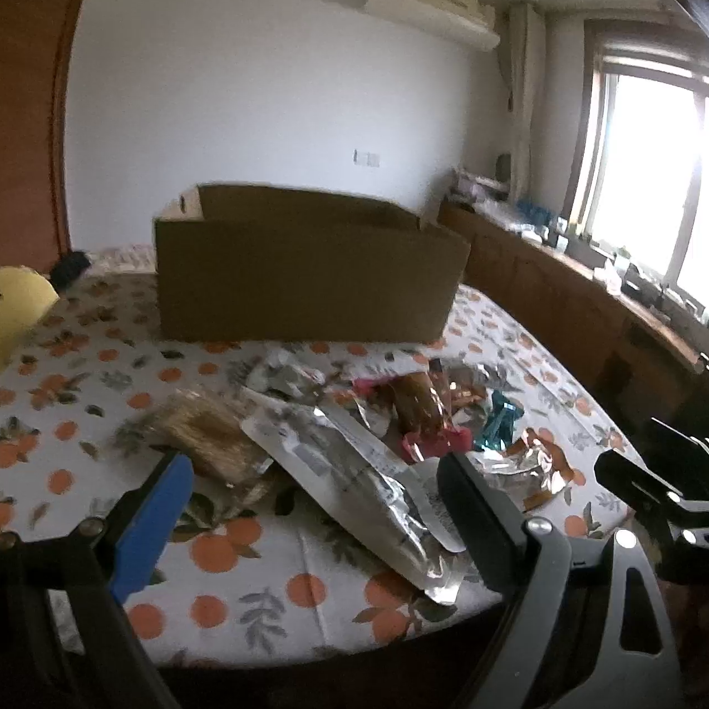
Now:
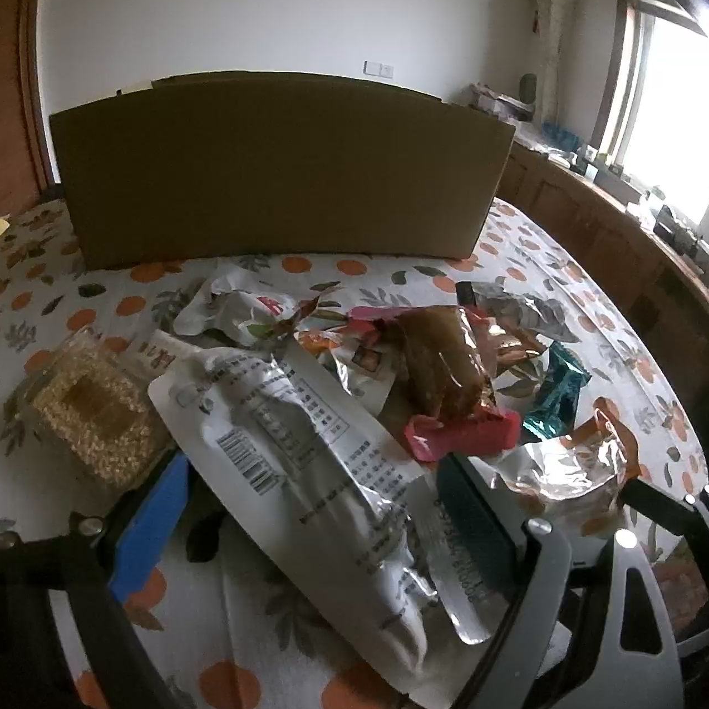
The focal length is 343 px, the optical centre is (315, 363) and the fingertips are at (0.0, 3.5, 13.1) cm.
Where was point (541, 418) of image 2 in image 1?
[485, 437]
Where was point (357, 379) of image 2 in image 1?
[370, 415]
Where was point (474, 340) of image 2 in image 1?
[437, 392]
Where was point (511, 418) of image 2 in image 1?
[465, 433]
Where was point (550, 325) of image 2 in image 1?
[494, 381]
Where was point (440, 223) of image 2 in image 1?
[417, 319]
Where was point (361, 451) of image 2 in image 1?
[372, 453]
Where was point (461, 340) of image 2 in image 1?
[429, 393]
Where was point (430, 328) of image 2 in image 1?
[411, 386]
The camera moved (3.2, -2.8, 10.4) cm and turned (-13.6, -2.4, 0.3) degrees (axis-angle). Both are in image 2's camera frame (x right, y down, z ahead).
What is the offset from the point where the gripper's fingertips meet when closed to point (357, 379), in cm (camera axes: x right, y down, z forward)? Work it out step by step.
Same point in image 1: (370, 415)
Lens distortion: small
Corrected for the turn = (370, 415) rotated by (13.6, 2.4, -0.3) degrees = (384, 333)
Parallax in y = 333 − 379 = -46 px
Pixels from centre = 333 − 363 = -30 px
Depth = (focal length × move down − pixels from centre × move ahead) / parallax = (343 × (-2.8) − (-30) × 10.4) / (-46) = (-960.4 − (-312)) / (-46) = -648.4 / (-46) = 14.1 cm
Right of the camera = (x − centre x) × depth / focal length = (357 − 315) × 14.1 / 343 = 1.7 cm
Down from the camera = (y − centre y) × depth / focal length = (379 − 363) × 14.1 / 343 = 0.7 cm
Offset = (right, down, depth) − fingertips = (1.7, 0.7, 14.1) − (0.0, 3.5, 13.1) = (1.7, -2.8, 1.0) cm
Would closing now pinch that exact spot? no
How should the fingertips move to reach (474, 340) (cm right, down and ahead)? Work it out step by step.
Same point in image 1: (437, 392)
Lens distortion: too large to triangulate
Depth by eye ≈ 15.1 cm
Right of the camera ≈ 7.6 cm
Down from the camera ≈ -1.1 cm
Offset = (right, down, depth) − fingertips = (7.6, -1.1, 15.1) − (0.0, 3.5, 13.1) = (7.6, -4.6, 2.0) cm
Would closing now pinch that exact spot? no
